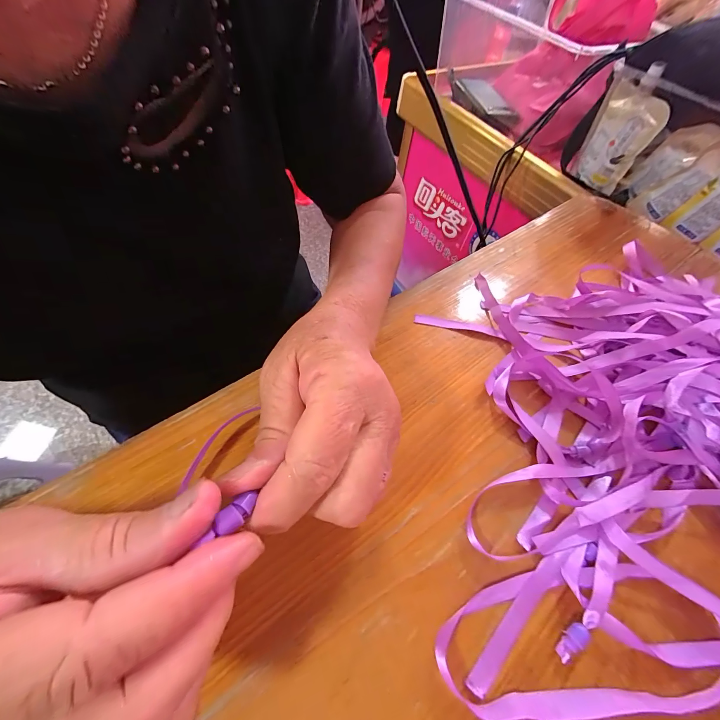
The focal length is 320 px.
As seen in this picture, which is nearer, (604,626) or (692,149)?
(604,626)

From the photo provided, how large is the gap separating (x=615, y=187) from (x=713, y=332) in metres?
0.354

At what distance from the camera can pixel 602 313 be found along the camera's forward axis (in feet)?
0.894

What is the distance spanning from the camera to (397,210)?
29.8cm

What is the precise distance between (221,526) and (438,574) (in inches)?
4.93

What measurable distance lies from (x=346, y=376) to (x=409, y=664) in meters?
0.144

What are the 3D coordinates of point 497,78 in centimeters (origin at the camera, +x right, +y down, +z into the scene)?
(27.7, -56.7, 63.5)

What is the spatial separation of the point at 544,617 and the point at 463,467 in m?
0.082

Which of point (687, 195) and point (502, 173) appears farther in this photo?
point (502, 173)

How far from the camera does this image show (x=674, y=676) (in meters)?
0.158

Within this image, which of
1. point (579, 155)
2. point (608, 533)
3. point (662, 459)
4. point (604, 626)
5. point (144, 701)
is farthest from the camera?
point (579, 155)

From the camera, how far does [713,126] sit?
373 millimetres

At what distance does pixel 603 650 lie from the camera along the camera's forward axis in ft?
0.526

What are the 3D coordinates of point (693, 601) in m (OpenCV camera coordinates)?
(0.180, 0.130, 0.170)

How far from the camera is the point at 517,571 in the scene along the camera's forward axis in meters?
0.175

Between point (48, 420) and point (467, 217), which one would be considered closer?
point (467, 217)

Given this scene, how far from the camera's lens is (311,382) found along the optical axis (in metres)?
0.131

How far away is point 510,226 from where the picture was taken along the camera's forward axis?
1.779 feet

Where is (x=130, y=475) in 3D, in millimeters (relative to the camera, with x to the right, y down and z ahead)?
(-138, 70, 190)

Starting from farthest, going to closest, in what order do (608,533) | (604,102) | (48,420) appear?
(48,420) → (604,102) → (608,533)

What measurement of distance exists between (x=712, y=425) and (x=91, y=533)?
0.337 metres

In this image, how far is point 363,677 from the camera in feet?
0.484

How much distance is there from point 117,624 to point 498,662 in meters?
0.171
